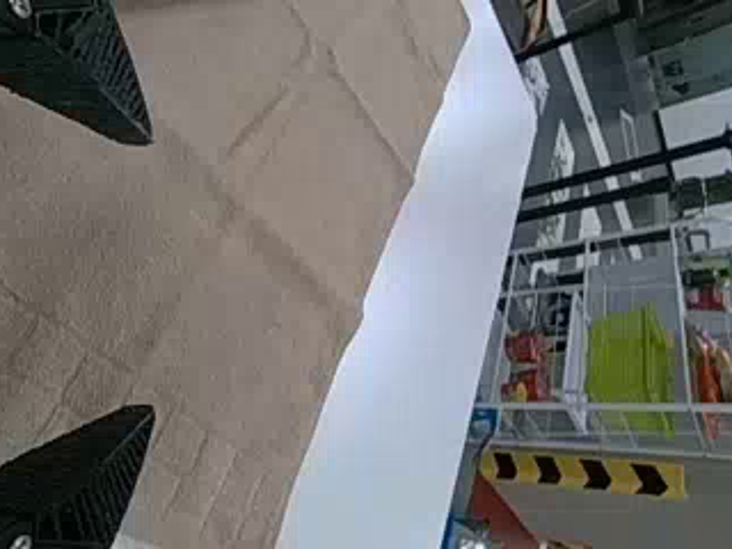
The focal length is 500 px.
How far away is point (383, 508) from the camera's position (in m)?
0.43

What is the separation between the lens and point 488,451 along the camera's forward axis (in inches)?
88.73

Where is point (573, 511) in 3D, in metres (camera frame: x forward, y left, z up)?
(2.210, -0.914, -1.048)

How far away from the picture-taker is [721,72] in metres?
9.05

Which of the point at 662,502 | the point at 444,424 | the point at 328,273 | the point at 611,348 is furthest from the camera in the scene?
the point at 662,502

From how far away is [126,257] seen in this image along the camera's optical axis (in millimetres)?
287

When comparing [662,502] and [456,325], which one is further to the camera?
[662,502]

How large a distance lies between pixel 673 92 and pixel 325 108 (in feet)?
36.88

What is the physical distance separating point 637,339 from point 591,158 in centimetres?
414.1

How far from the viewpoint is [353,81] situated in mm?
504

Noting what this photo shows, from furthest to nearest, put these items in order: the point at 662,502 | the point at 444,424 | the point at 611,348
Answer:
the point at 662,502, the point at 611,348, the point at 444,424

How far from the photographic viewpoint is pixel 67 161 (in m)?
0.26

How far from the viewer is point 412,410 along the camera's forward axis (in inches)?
19.35

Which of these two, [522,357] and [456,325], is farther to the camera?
[522,357]

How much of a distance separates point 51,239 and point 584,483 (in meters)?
2.20

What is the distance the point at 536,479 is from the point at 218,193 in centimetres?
216.1

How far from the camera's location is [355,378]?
43.2cm

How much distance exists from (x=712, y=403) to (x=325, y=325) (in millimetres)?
1273

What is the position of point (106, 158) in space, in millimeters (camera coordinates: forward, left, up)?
(281, 150, 67)

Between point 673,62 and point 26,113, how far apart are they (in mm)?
11577

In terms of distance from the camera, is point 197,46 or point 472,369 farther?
point 472,369

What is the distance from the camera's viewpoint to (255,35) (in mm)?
399

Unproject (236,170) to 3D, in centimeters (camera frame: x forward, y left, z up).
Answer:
(36.5, 9.6, 7.7)
